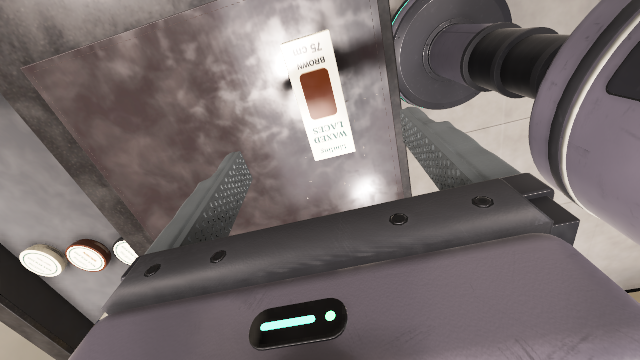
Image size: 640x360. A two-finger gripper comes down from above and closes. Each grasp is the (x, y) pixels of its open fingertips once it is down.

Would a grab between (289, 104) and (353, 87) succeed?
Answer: Yes

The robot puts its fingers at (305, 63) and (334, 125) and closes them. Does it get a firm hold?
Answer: No

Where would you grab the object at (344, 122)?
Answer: [[291, 105], [351, 89]]

